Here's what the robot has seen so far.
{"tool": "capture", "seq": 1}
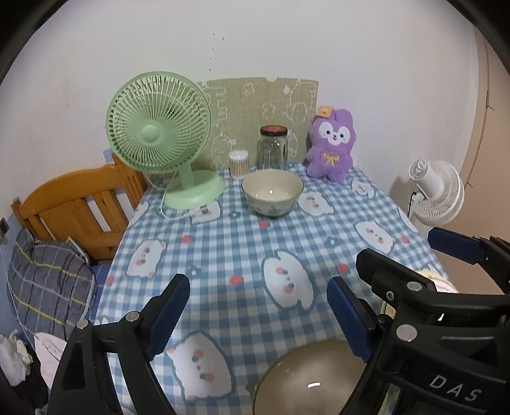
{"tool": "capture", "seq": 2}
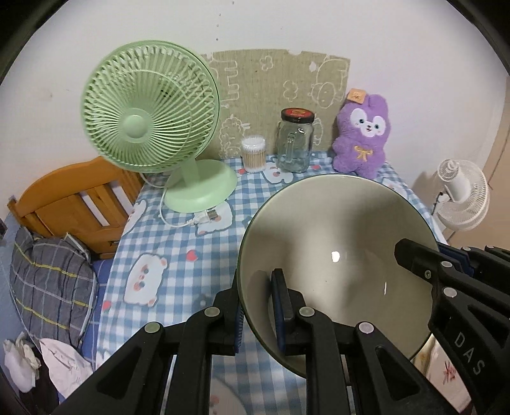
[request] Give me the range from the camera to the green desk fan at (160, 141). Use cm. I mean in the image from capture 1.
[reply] Looks like 29.3 cm.
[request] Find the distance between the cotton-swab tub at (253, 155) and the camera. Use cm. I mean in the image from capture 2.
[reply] Approximately 41.0 cm.
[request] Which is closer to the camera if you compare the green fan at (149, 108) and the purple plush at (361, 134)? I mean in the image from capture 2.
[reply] The green fan is closer to the camera.
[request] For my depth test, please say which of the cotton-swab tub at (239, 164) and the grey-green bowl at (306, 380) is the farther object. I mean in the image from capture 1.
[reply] My answer is the cotton-swab tub.
